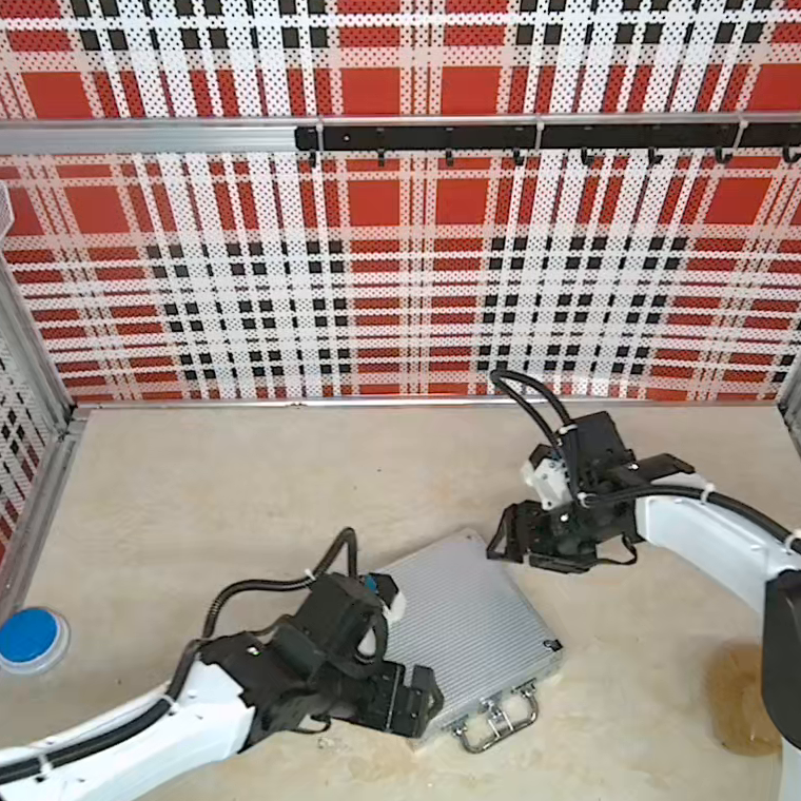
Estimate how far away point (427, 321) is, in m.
1.177
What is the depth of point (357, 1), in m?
0.813
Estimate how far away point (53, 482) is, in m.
1.169
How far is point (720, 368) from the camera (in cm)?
122.6
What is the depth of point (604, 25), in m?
0.835
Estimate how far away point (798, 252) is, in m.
1.066
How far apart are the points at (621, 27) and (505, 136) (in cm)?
16.0
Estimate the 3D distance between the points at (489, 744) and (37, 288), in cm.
86.7
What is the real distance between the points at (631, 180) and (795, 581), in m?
0.643
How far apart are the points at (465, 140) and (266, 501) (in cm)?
55.6
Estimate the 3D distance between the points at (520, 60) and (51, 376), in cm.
81.7
